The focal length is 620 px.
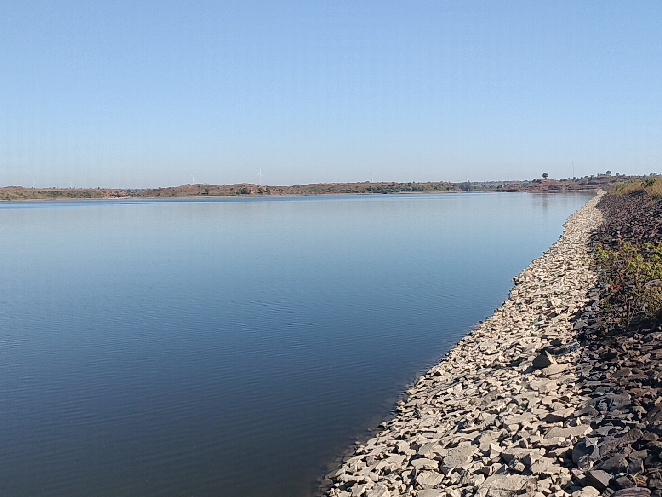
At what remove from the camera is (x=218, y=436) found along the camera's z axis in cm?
821

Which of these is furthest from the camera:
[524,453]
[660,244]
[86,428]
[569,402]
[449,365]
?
[660,244]

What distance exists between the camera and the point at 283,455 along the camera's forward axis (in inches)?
300

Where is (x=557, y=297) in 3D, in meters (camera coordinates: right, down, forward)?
(5.11, 1.11, 13.78)

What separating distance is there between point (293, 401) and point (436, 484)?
373cm

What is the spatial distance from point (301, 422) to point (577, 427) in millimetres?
3835

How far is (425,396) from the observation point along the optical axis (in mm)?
9147

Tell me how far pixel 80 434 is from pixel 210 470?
2.33m

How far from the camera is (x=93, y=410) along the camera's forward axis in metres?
9.36

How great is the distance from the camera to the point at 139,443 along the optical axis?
8136 millimetres

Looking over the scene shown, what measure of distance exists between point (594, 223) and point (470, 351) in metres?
26.7

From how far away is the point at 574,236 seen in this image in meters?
28.6

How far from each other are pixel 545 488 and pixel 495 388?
311 centimetres

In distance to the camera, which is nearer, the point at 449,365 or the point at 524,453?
the point at 524,453

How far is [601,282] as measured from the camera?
45.8 feet

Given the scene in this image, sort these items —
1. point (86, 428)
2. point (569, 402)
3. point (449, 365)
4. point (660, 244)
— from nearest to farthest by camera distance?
1. point (569, 402)
2. point (86, 428)
3. point (449, 365)
4. point (660, 244)

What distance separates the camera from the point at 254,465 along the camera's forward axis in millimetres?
7444

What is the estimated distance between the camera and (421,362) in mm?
11185

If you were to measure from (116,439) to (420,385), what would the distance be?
452 cm

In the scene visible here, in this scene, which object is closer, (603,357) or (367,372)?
(603,357)

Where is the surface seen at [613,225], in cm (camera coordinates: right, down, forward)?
(1261, -101, 2716)

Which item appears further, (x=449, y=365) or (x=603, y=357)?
(x=449, y=365)

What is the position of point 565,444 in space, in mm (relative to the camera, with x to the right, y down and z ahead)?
(2246, 1876, 5841)
